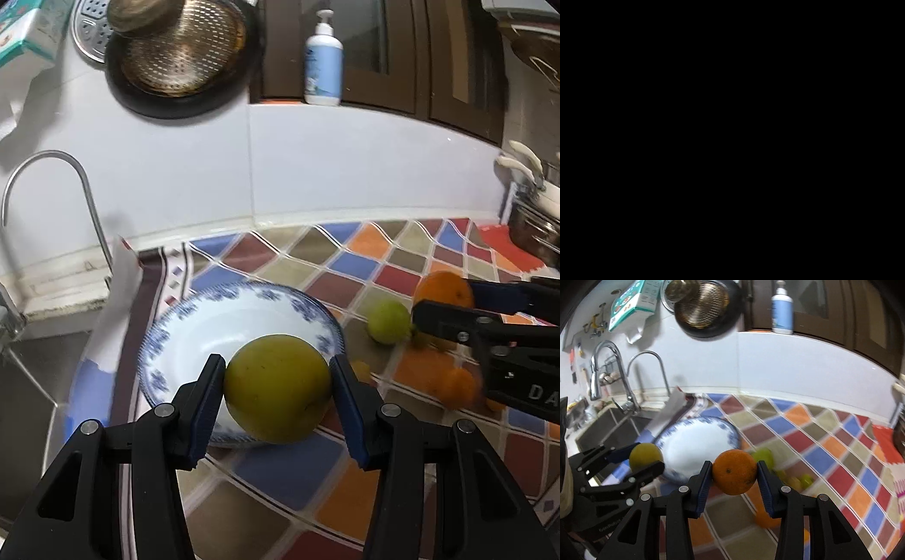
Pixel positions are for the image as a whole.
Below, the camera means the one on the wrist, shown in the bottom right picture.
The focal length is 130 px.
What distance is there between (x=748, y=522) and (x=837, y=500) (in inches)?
7.07

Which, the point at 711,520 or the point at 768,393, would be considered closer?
the point at 711,520

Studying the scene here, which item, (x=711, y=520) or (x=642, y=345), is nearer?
(x=711, y=520)

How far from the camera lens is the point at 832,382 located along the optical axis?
0.319 m

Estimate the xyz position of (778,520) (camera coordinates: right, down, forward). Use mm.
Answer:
(62, 130, 147)

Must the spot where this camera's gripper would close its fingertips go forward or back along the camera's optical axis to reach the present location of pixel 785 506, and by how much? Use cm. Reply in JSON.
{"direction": "back", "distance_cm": 6.5}

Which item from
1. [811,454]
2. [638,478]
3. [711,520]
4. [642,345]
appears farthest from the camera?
[642,345]

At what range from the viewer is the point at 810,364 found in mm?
314

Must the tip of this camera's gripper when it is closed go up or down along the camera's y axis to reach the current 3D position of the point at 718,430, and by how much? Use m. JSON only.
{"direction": "up", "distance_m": 0.032}

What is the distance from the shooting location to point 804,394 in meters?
0.377

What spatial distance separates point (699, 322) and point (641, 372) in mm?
409

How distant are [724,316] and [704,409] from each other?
30.7cm

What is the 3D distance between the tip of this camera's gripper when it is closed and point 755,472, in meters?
0.027

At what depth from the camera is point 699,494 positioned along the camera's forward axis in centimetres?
7.4

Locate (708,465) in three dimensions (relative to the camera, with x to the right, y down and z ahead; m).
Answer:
(-0.022, 0.032, 0.110)

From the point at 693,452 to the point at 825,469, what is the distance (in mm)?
304

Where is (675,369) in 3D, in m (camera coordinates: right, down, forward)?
(-0.225, -0.225, 0.440)

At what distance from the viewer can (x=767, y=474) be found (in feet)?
0.310

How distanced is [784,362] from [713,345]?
224 mm

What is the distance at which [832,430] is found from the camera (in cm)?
32.8

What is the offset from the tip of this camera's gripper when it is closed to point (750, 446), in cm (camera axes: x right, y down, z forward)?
(3.5, 0.7, 17.4)

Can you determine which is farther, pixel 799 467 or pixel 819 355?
pixel 819 355

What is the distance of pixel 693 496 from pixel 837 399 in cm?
48.5

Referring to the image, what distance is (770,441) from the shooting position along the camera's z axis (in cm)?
31.2

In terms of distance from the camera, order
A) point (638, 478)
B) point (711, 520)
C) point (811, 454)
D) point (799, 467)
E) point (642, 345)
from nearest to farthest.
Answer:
point (638, 478) < point (711, 520) < point (799, 467) < point (811, 454) < point (642, 345)

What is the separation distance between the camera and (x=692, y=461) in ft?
0.890

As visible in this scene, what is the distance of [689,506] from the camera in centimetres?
6.5
